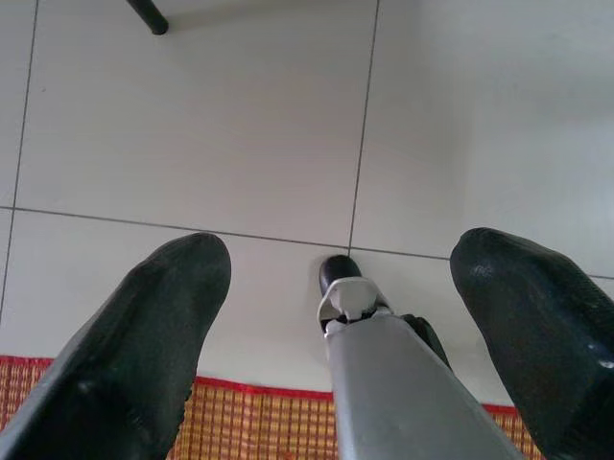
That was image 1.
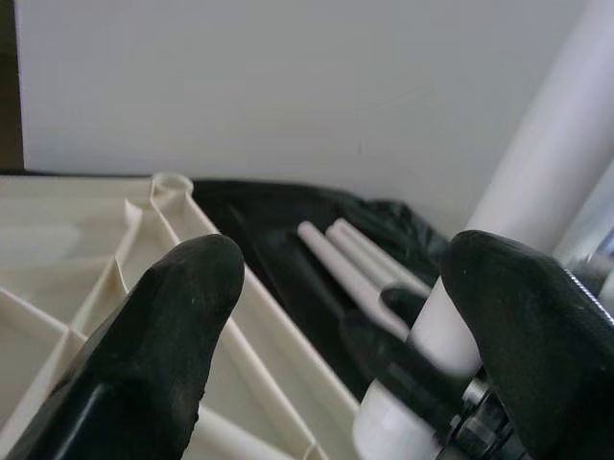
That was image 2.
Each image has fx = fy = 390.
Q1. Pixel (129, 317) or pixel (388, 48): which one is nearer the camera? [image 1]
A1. Pretty sure it's pixel (129, 317).

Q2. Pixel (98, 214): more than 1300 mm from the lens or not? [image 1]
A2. no

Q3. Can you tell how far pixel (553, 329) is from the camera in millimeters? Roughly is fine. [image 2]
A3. About 62 mm from the camera.

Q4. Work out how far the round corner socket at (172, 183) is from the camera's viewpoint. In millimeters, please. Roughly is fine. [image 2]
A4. It's about 608 mm away.

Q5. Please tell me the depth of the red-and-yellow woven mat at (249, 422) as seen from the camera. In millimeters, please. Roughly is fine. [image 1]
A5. It's about 612 mm away.

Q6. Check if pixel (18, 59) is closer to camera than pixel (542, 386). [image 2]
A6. no

